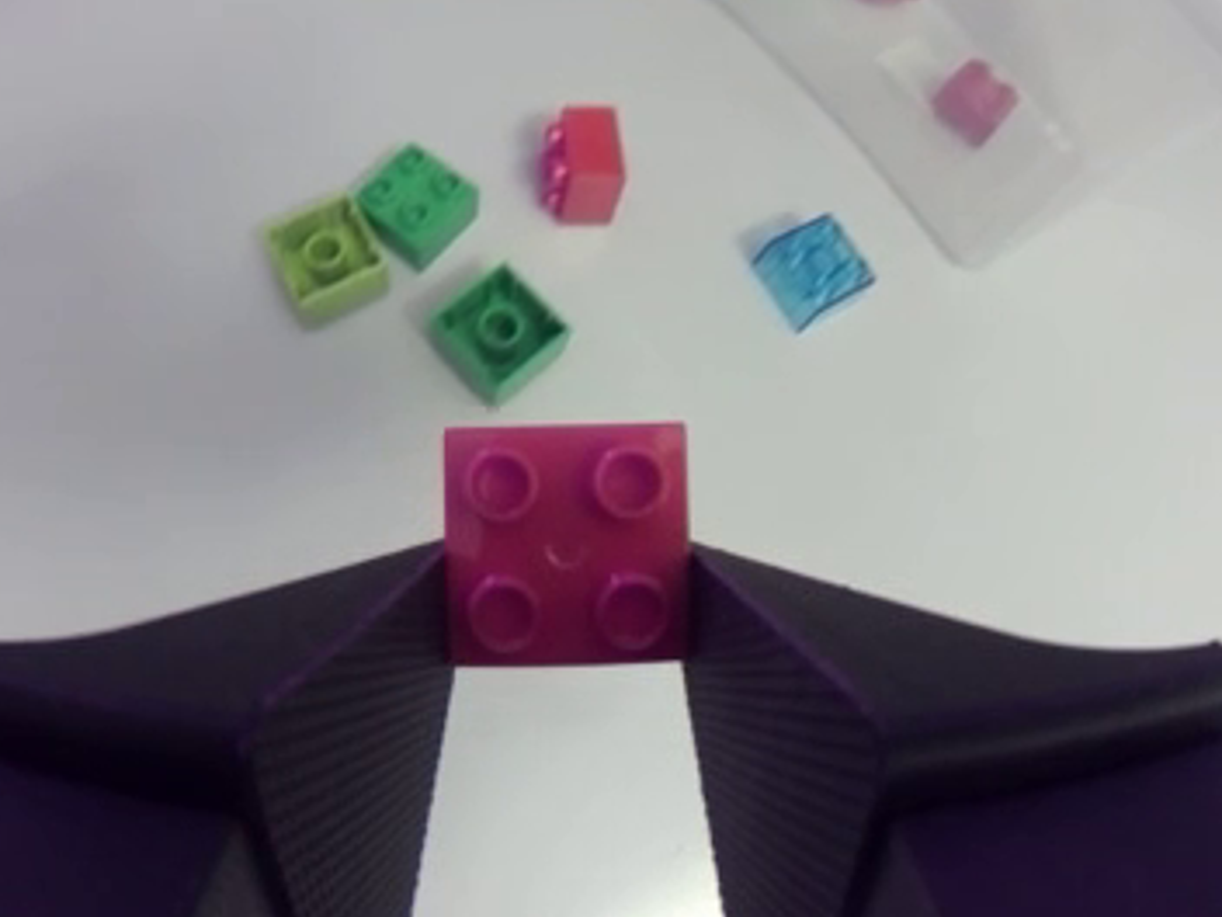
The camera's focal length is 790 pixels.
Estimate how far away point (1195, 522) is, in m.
0.281
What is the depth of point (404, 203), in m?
0.257
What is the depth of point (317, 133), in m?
0.284
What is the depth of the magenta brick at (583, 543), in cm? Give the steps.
Actual size ≈ 3.1 cm
Edges: (444, 548), (687, 541)
Apparent size = √((687 - 444)² + (548 - 541)²) = 243 px
Depth = focal length × actual size / apparent size = 790 × 3.1 / 243 = 10.1 cm
